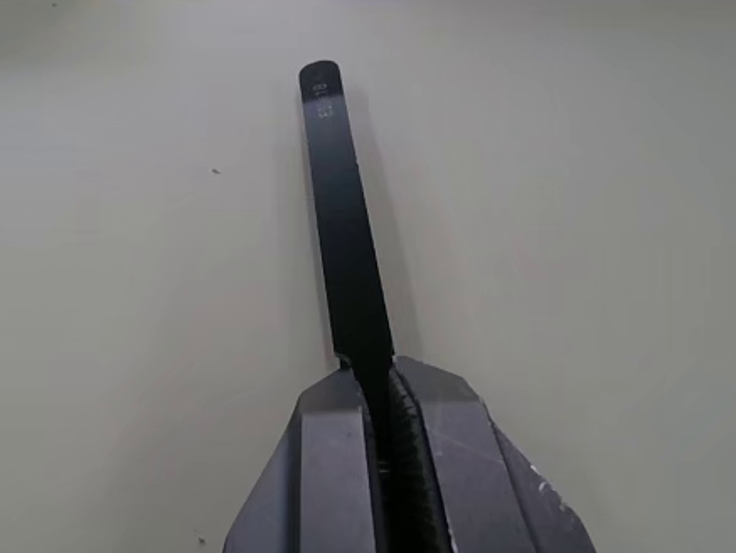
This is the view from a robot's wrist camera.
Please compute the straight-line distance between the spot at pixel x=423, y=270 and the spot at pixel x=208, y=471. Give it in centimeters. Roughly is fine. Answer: 5
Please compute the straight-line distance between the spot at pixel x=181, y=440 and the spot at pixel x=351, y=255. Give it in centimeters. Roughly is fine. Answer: 4
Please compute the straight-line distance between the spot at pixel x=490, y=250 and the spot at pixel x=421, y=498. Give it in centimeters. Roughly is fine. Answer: 6
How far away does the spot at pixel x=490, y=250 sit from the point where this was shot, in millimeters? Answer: 114
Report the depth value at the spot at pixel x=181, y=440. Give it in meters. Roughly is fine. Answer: 0.09
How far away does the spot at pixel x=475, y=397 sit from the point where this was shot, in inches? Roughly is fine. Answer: 3
